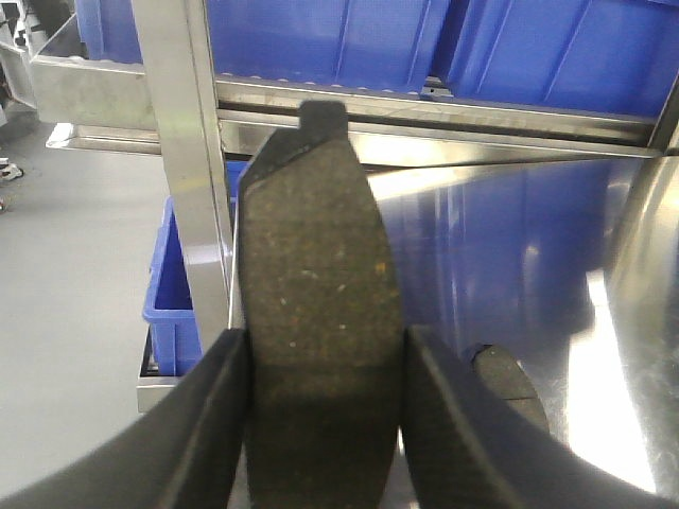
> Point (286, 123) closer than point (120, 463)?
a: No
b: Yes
a
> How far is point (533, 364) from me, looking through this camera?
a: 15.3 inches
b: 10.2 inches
a
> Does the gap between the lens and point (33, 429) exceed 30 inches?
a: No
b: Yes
b
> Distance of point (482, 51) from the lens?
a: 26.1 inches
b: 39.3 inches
a
